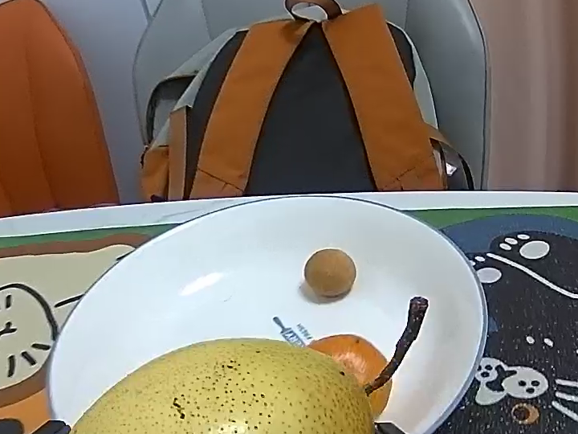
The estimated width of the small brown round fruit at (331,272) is 28 millimeters.
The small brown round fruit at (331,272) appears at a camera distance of 313 millimeters.
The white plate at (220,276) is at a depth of 347 millimeters.
